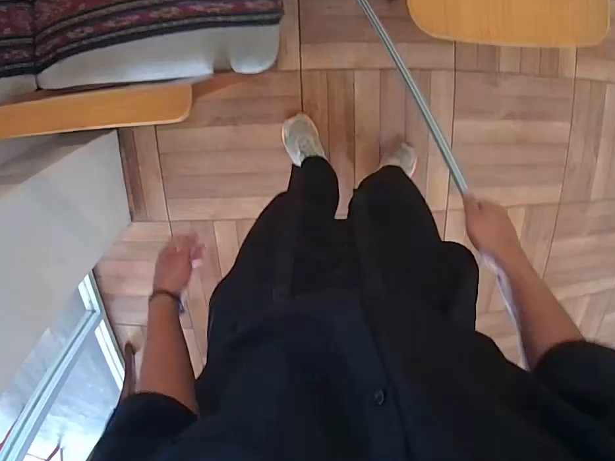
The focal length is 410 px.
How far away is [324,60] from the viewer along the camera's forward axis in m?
1.194

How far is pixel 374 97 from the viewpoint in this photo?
1244 millimetres

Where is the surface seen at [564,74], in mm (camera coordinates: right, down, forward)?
(938, -547, 1189)

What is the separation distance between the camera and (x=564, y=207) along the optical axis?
1.438 meters

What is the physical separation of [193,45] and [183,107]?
0.246m

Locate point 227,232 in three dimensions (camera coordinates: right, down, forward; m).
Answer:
(-0.286, 0.011, 1.441)

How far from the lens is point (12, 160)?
765mm

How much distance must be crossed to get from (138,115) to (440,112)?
0.980m

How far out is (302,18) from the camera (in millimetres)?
1134

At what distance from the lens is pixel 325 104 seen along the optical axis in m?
1.244

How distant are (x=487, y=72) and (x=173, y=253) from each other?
1141 millimetres

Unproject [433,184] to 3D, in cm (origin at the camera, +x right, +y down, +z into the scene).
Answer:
(41.3, -14.6, 128.7)

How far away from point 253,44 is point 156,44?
0.221 meters

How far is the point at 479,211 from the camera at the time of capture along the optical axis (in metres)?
0.541

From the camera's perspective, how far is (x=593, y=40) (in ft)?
2.517

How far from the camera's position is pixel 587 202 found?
1424 mm
